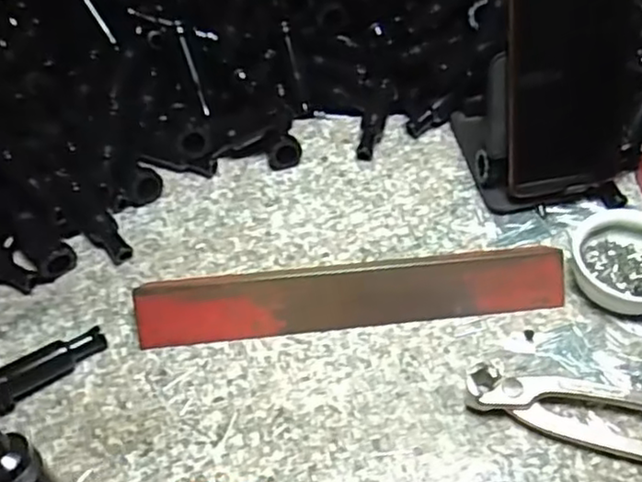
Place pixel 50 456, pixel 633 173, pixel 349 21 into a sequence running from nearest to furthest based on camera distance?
pixel 50 456
pixel 633 173
pixel 349 21

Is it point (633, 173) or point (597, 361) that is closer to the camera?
point (597, 361)

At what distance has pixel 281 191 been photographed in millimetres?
502

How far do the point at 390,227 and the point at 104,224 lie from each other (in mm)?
189

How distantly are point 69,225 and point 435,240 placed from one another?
0.807 ft

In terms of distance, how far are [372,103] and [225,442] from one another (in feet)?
0.92

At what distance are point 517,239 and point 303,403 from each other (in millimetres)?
185

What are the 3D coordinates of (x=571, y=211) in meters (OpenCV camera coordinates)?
(0.177, -0.021, 0.470)

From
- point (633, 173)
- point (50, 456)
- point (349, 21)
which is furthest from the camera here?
point (349, 21)

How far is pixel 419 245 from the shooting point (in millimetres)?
461

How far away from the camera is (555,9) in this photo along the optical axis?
0.41 metres

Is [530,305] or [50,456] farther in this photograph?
[530,305]

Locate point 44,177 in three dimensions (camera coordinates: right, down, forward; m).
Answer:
(-0.187, -0.041, 0.497)

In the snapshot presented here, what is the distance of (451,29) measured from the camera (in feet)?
1.76

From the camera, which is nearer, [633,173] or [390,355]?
[390,355]

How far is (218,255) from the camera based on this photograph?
0.47 m

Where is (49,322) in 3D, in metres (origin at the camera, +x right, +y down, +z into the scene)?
(-0.167, 0.052, 0.440)

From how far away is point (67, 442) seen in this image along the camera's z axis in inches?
15.09

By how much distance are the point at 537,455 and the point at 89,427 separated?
0.815 ft

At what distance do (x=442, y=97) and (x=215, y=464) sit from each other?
0.32 m

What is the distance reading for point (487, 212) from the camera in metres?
0.48

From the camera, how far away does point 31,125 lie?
1.700 ft

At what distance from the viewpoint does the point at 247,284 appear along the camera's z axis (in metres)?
0.41
